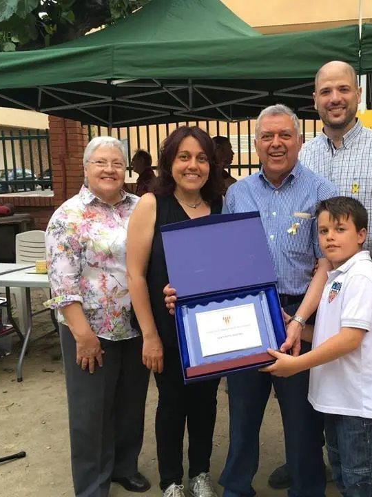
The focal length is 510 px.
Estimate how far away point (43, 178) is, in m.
9.242
